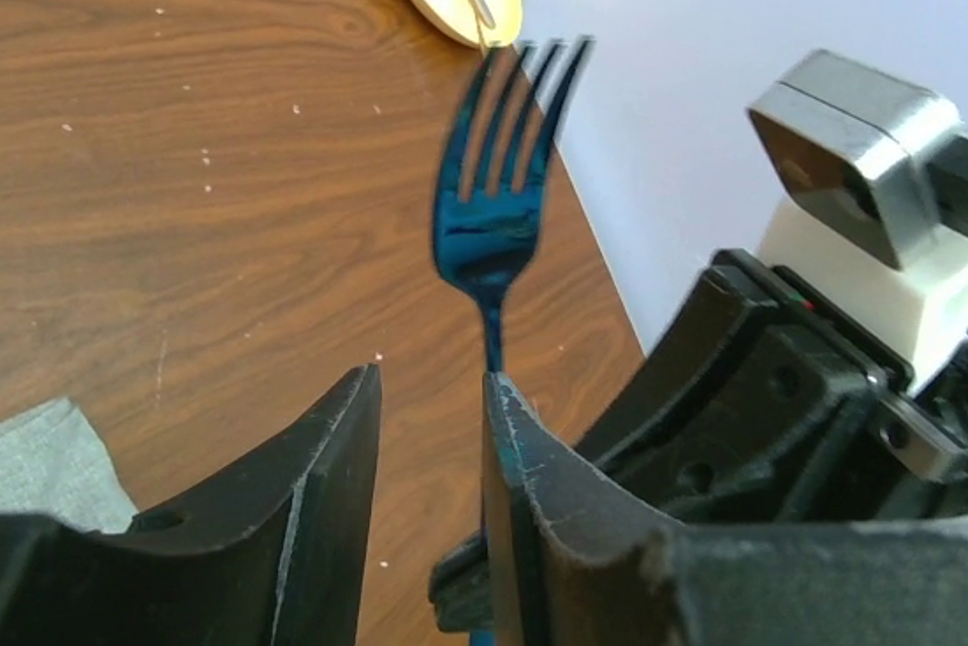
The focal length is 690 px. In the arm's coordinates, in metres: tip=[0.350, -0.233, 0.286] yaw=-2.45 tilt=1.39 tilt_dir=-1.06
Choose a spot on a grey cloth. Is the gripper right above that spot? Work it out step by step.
Grey cloth: pixel (43, 460)
Going straight down, the gripper lands at: (45, 513)
Gap right in the picture ≈ -0.012 m
Gap up in the picture ≈ 0.020 m
Picture right, in the arm's axes = (cos(yaw), sin(yaw)) = (cos(-2.45), sin(-2.45)) = (-0.770, -0.638)
Picture up, in the arm's axes = (-sin(yaw), cos(yaw)) = (0.638, -0.770)
Move = gap right * picture right + gap up * picture up = -0.012 * (-0.770, -0.638) + 0.020 * (0.638, -0.770) = (0.022, -0.008) m
Goal = tip + move = (0.350, -0.233) + (0.022, -0.008) = (0.372, -0.241) m
Length of the move = sqrt(0.022^2 + (-0.008)^2) = 0.023 m
Lined up (within 0.02 m)? 0.023 >= 0.02, so no
